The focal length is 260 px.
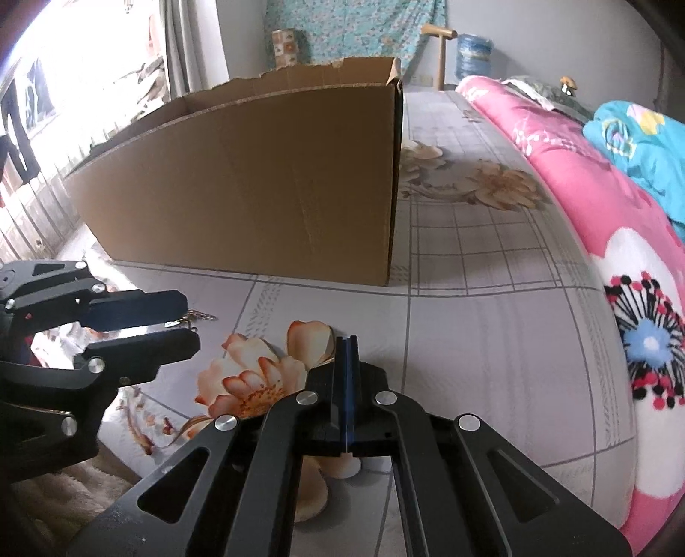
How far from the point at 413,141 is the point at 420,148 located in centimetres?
2.6

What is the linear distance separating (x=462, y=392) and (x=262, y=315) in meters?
0.117

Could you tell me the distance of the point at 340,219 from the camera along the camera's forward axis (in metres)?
0.118

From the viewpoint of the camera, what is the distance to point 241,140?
0.088 meters

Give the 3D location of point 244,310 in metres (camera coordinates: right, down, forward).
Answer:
(-0.065, 0.018, 0.152)

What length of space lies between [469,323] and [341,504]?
110 millimetres

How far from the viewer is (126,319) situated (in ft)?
0.295

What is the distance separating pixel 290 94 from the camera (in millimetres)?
72

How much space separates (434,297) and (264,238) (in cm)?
10.1

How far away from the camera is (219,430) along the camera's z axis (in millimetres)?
61

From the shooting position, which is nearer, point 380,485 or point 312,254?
point 380,485

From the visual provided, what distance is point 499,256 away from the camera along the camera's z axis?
0.496 feet

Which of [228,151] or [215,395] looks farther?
[215,395]

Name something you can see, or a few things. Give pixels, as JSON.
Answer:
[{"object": "pink flowered quilt", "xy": [600, 240]}, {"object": "thin gold chain", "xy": [201, 316]}]

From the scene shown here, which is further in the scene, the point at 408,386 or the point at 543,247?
the point at 543,247

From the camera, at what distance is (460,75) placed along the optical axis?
1.245m

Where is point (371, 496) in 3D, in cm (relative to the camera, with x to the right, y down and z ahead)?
(0.9, 9.3, 8.5)

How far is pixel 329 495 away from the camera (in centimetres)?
8.7
